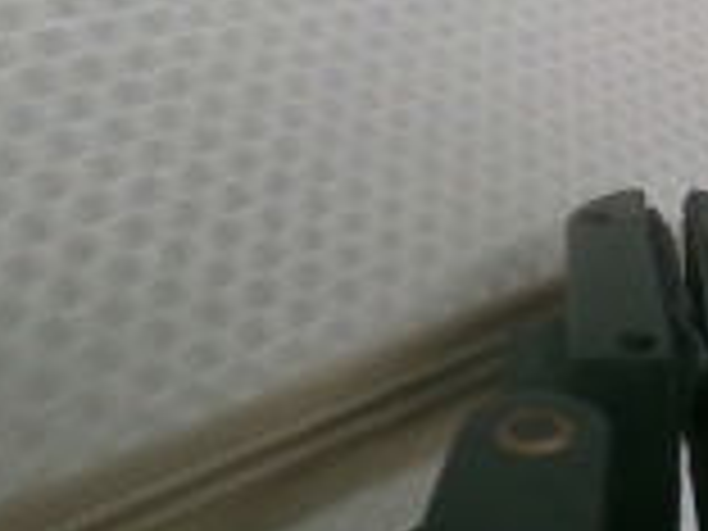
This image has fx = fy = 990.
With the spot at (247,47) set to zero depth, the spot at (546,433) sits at -2 inches.
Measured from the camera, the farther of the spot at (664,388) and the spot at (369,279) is the spot at (369,279).
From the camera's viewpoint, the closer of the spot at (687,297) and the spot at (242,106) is the spot at (687,297).
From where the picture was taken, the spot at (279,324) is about 5 inches away.
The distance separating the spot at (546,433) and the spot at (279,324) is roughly 2 inches.
